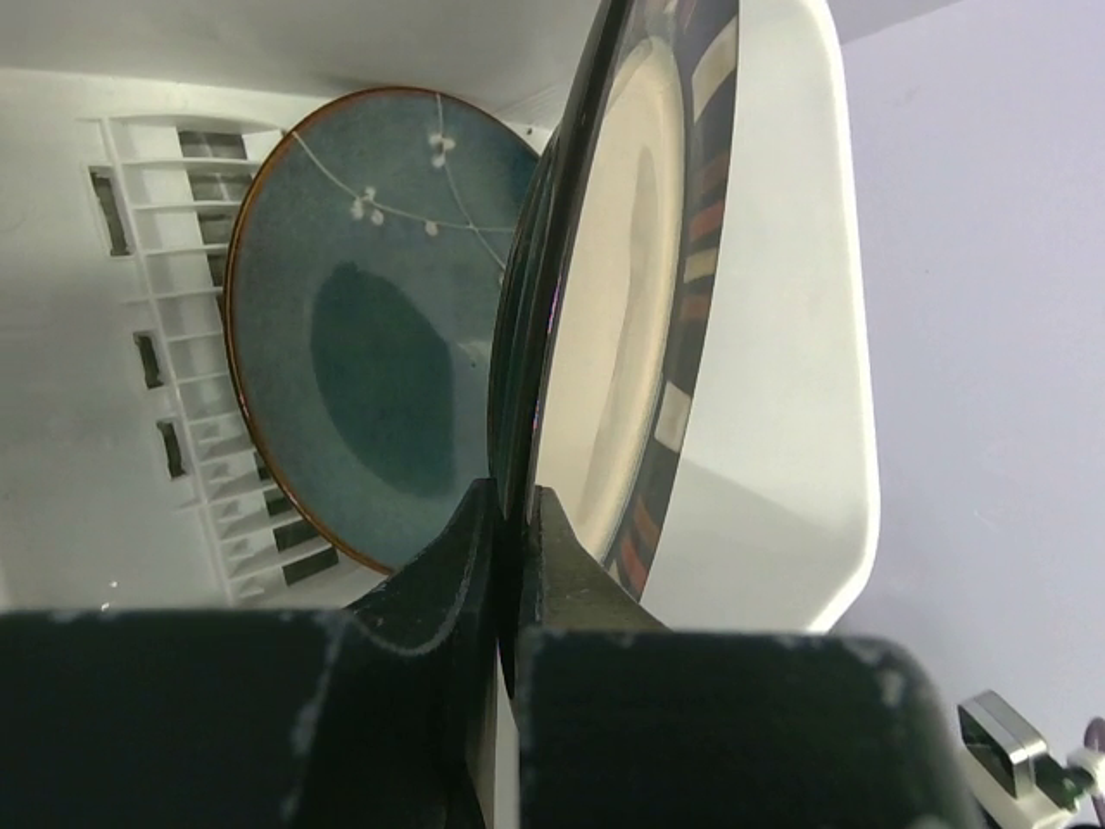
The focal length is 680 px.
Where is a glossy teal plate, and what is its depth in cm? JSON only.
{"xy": [370, 249], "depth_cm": 27.4}
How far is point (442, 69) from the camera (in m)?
0.275
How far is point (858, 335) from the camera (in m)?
0.325
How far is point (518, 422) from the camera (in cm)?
10.7
